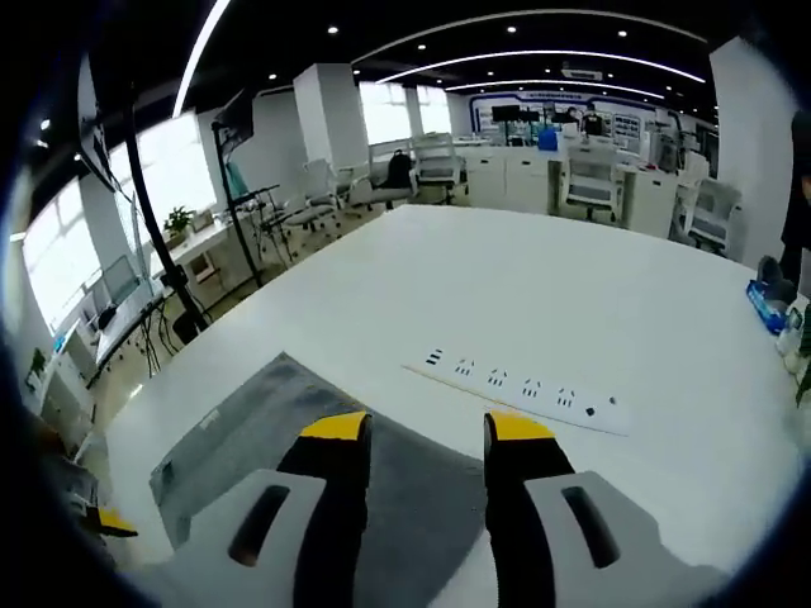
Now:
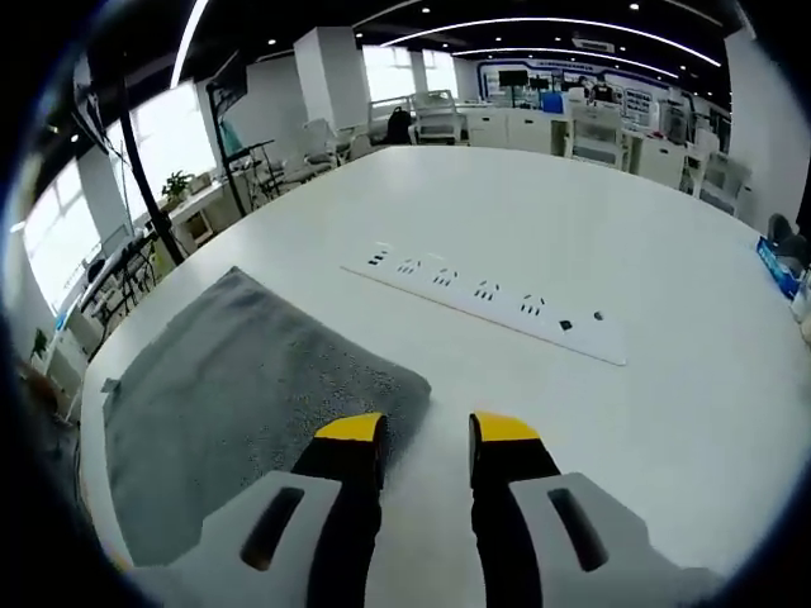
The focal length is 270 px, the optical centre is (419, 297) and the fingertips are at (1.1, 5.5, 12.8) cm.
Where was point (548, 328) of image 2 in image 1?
[576, 415]
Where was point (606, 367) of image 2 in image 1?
[615, 439]
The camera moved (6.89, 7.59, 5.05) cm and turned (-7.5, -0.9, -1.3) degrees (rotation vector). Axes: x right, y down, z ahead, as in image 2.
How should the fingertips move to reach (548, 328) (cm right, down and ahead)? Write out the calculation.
Match in image 1: (576, 415)
Lens distortion: too large to triangulate
Depth ≈ 19.3 cm
Right of the camera ≈ 10.1 cm
Down from the camera ≈ 2.5 cm
Offset = (right, down, depth) - fingertips = (10.1, 2.5, 19.3) - (1.1, 5.5, 12.8) = (9.0, -3.0, 6.5) cm
Between the fingers? no
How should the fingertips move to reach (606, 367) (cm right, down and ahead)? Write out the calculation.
Match in image 1: (615, 439)
Lens distortion: too large to triangulate
Depth ≈ 15.5 cm
Right of the camera ≈ 13.5 cm
Down from the camera ≈ 5.1 cm
Offset = (right, down, depth) - fingertips = (13.5, 5.1, 15.5) - (1.1, 5.5, 12.8) = (12.4, -0.4, 2.7) cm
Between the fingers? no
